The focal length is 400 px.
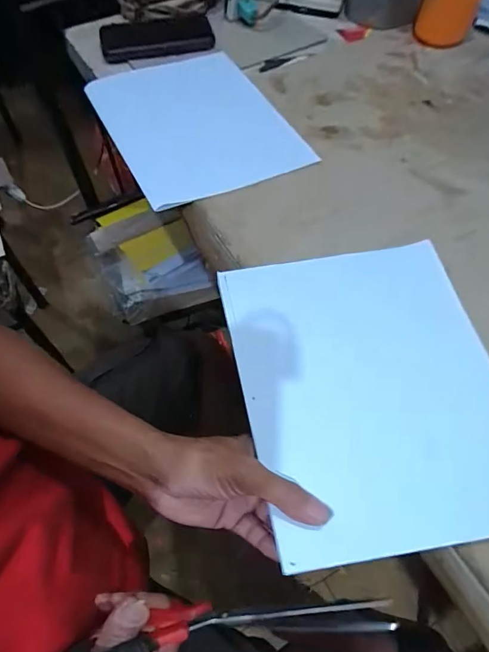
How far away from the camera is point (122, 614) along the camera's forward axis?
0.764 feet

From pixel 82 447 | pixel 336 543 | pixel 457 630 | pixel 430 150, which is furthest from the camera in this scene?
pixel 457 630

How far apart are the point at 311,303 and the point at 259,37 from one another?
0.51m

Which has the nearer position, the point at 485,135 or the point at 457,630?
the point at 485,135

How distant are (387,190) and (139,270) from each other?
465mm

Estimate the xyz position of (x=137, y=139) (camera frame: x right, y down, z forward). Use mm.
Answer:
(-161, -257, 636)

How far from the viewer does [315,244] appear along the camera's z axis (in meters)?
0.48

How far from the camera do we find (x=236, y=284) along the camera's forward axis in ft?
1.34

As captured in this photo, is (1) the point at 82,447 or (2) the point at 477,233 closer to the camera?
(1) the point at 82,447

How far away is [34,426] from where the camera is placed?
32.4cm

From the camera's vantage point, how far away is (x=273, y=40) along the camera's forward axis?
70.2 centimetres

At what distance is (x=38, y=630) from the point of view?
10.74 inches

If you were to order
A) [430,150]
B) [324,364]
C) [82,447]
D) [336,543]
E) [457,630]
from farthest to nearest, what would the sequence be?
[457,630]
[430,150]
[324,364]
[82,447]
[336,543]

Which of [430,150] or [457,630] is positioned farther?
[457,630]

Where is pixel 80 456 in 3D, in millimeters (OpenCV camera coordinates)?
(-139, 111, 312)

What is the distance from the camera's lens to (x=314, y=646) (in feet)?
2.33

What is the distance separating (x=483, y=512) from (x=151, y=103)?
62.9 centimetres

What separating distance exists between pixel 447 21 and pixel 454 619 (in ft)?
3.47

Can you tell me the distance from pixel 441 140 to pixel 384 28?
0.27 meters

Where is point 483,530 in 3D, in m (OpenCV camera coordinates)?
(0.169, 0.148, 0.281)

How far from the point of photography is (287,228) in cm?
47.9

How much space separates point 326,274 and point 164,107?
0.38 m

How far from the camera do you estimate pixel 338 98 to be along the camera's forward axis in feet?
1.97
